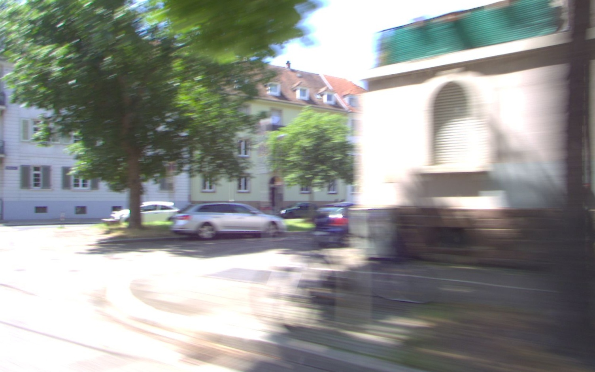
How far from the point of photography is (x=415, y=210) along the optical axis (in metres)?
8.22

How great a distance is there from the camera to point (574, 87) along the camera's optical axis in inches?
123

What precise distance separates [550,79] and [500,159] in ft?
14.8

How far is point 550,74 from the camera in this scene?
3.28m

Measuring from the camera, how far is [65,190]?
99.1 feet

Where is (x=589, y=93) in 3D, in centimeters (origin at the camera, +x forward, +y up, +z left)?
(307, 70, -232)

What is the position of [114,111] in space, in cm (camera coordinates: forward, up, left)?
(1561, 284, 724)

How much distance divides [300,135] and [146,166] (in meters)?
8.90

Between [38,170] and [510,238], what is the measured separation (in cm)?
3238

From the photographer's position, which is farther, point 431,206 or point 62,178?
point 62,178

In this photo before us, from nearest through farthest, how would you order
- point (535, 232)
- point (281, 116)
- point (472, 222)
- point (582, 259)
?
point (582, 259) < point (535, 232) < point (472, 222) < point (281, 116)

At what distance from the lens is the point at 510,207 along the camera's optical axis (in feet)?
23.9

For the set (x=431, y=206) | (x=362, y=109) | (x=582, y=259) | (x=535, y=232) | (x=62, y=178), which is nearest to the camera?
(x=582, y=259)

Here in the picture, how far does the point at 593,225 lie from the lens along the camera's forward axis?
312 centimetres

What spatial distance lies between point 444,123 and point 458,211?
181cm

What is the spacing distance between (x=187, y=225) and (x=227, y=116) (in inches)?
244

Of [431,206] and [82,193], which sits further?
[82,193]

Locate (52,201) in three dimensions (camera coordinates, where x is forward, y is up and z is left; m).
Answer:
(29.74, -1.18, 18.56)

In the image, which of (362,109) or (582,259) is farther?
(362,109)

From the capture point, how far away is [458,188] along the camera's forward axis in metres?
7.86

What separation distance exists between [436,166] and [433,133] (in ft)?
2.21

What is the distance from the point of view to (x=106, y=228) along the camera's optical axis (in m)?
18.1

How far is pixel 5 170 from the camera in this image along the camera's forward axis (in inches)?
1122
